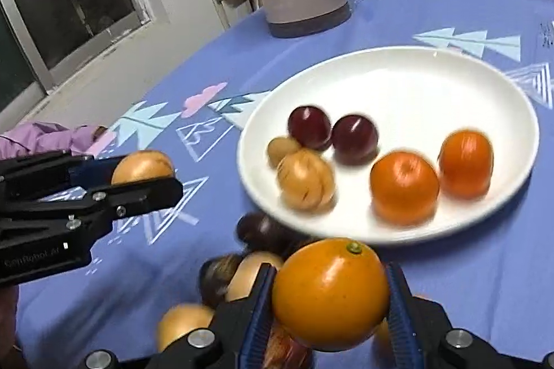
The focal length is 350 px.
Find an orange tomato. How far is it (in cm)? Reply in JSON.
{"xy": [404, 181], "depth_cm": 21.4}
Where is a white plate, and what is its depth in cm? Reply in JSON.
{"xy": [419, 95], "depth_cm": 34.2}
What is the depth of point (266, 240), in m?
0.223
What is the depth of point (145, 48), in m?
1.266
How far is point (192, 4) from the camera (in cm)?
136.8
